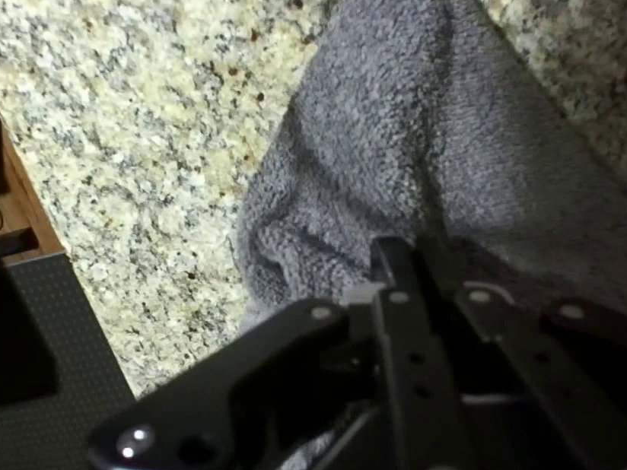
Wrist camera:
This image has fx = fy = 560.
| grey towel (x, y) | x=383, y=101 |
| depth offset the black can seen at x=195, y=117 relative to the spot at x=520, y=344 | not in this picture |
